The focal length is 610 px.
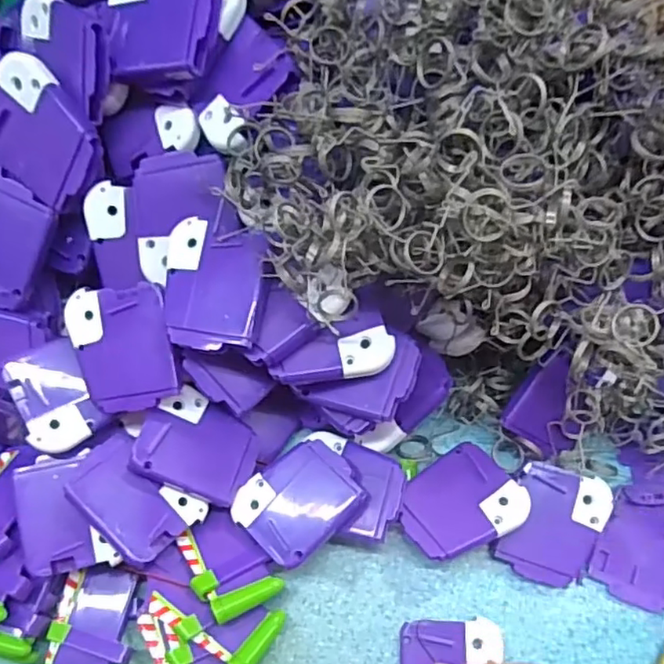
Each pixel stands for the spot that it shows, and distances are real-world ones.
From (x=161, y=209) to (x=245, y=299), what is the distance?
6.7cm

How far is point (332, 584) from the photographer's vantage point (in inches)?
12.52

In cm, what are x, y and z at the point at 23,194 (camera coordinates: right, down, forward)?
(-15.4, -6.5, 32.1)

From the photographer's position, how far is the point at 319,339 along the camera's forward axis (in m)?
0.303

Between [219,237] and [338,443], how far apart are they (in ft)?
0.402

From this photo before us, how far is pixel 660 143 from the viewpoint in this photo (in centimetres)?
27.5

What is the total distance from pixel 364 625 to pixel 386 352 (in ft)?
0.483

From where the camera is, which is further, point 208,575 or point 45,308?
point 45,308

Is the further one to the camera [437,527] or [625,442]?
[625,442]

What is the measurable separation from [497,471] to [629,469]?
8.1 centimetres

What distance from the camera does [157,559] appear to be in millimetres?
305

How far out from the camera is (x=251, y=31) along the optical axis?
1.056ft

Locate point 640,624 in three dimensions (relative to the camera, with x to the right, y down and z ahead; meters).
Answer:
(0.163, 0.155, 0.303)

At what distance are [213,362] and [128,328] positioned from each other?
44mm

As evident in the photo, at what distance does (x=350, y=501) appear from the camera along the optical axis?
302mm

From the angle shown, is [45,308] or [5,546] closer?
[5,546]

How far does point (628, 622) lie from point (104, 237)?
338 millimetres

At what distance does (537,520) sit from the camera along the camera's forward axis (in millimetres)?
321

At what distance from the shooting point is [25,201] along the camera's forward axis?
0.319m

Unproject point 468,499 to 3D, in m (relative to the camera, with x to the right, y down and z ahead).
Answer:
(0.072, 0.090, 0.313)

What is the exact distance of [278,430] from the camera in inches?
13.48
